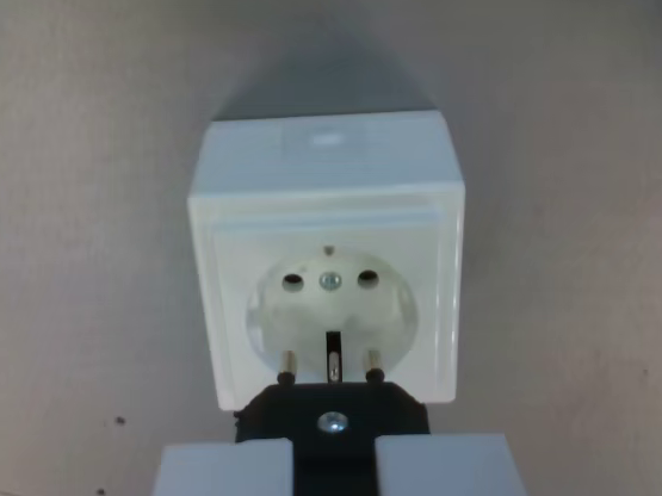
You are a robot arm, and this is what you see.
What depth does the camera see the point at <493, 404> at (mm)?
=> Roughly 245 mm from the viewpoint.
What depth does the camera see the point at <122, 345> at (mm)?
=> Roughly 232 mm from the viewpoint.
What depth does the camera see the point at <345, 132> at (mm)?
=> Roughly 184 mm from the viewpoint.
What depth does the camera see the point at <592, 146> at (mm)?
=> Roughly 201 mm from the viewpoint.
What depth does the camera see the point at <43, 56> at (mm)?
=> Roughly 188 mm from the viewpoint.
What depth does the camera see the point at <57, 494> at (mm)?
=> Roughly 264 mm from the viewpoint.
